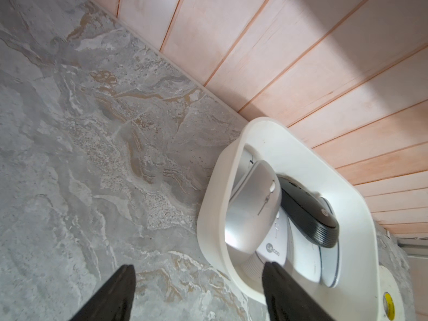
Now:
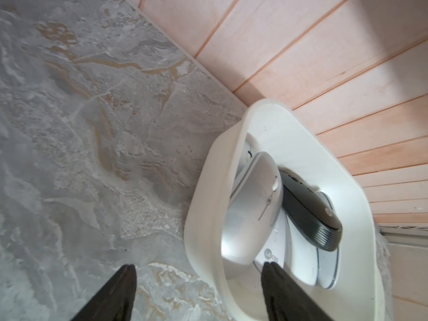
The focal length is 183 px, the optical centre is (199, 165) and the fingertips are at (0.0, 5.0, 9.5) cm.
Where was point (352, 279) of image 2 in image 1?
[354, 279]
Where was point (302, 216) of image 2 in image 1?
[301, 216]
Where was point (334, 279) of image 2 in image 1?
[336, 278]
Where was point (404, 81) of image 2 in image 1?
[385, 97]
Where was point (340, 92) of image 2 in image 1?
[331, 108]
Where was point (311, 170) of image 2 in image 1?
[311, 178]
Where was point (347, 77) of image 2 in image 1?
[334, 96]
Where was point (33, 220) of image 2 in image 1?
[86, 210]
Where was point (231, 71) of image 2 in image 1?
[235, 95]
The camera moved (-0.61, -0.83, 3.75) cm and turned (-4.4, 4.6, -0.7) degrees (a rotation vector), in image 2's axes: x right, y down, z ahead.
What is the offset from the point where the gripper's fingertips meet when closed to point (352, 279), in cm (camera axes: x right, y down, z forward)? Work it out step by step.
Same point in image 1: (354, 279)
Lens distortion: small
Without the rotation = (354, 279) rotated by (4.4, -4.6, 0.7) degrees = (324, 256)
Disparity in x = 324 - 352 = -28 px
Pixels from centre = 324 - 199 = 125 px
Depth = (focal length * move right - pixels from centre * move ahead) / disparity = (183 * (-0.61) - 125 * 3.75) / (-28) = (-111.63 - 468.75) / (-28) = -580.38 / (-28) = 20.7 cm
Right of the camera ~ 17.4 cm
Down from the camera ~ 12.1 cm
From the fingertips = (right, down, depth) - fingertips = (17.4, 12.1, 20.7) - (0.0, 5.0, 9.5) = (17.4, 7.1, 11.2) cm
Between the fingers? no
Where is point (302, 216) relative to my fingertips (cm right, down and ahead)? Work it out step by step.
Same point in image 1: (301, 216)
Lens distortion: small
Without the rotation = (301, 216) rotated by (4.4, -4.6, 0.7) degrees = (280, 201)
Disparity in x = 280 - 302 = -22 px
Pixels from centre = 280 - 199 = 81 px
Depth = (focal length * move right - pixels from centre * move ahead) / disparity = (183 * (-0.61) - 81 * 3.75) / (-22) = (-111.63 - 303.75) / (-22) = -415.38 / (-22) = 18.9 cm
Right of the camera ~ 10.7 cm
Down from the camera ~ 4.9 cm
From the fingertips = (right, down, depth) - fingertips = (10.7, 4.9, 18.9) - (0.0, 5.0, 9.5) = (10.7, -0.1, 9.4) cm
Between the fingers? no
